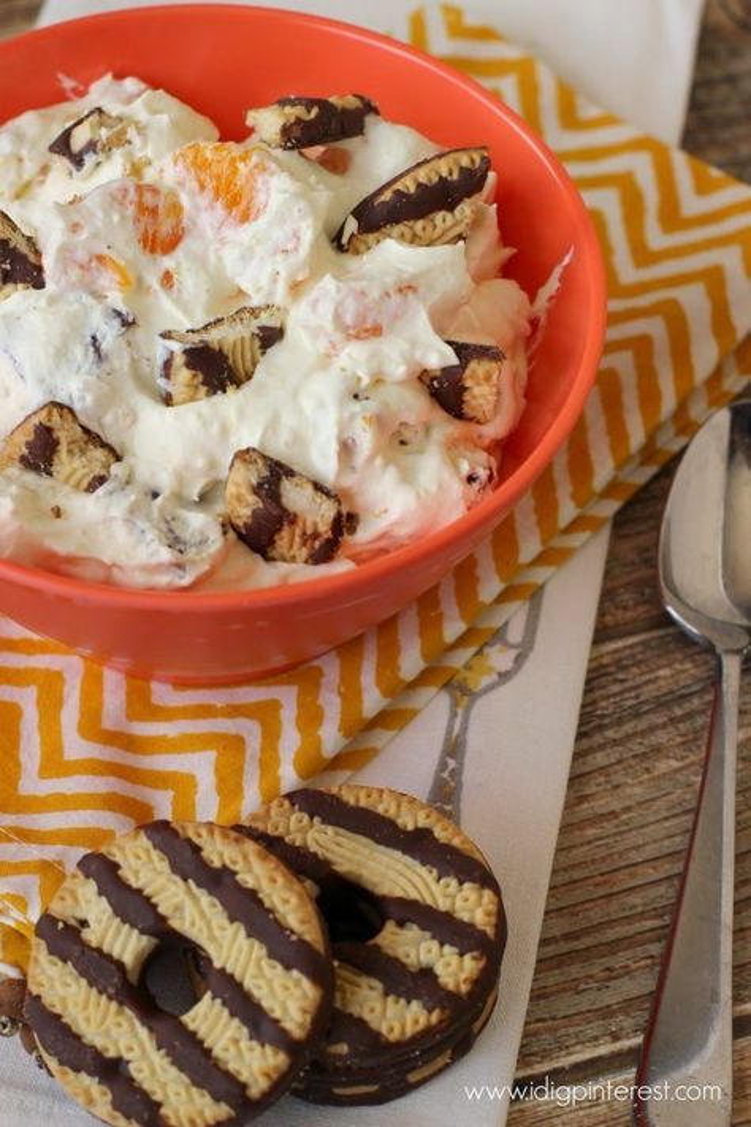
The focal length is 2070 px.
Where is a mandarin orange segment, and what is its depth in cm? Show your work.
Location: (225, 176)
Edge pixels: (187, 145), (262, 206)
Size in pixels = sqrt((262 - 187)^2 + (206 - 145)^2) = 97 px
Real size: about 2.1 cm
Depth = focal length * real size / size in pixels = 2070 * 2.1 / 97 = 44.8 cm
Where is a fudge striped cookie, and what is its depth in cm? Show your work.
Location: (392, 934)
Edge pixels: (363, 788), (417, 1083)
Size in pixels = sqrt((417 - 363)^2 + (1083 - 788)^2) = 300 px
Real size: about 6.0 cm
Depth = focal length * real size / size in pixels = 2070 * 6.0 / 300 = 41.4 cm
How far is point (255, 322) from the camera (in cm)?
44.0
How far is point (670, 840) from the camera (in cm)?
46.5
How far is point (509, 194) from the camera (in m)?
0.504
